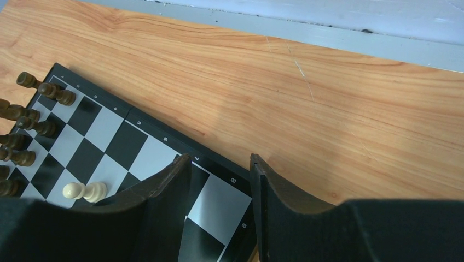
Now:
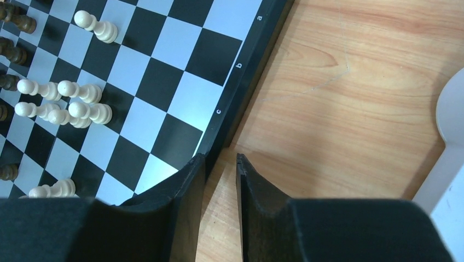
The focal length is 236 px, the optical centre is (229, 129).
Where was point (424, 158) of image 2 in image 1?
out of view
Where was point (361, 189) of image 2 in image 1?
out of view
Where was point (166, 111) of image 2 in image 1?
out of view
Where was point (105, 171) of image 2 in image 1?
out of view
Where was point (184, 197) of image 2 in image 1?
on the gripper
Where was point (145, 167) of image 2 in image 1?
out of view
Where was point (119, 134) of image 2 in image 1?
out of view
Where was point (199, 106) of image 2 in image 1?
out of view
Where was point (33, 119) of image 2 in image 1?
out of view
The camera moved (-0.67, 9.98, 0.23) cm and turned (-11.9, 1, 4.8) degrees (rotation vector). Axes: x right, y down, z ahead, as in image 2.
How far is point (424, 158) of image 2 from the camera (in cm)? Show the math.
In image 1: out of view, so can't triangulate
Estimated depth ~ 12.5 cm
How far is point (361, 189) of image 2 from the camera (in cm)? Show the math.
In image 1: out of view, so can't triangulate
Estimated depth ~ 13.5 cm
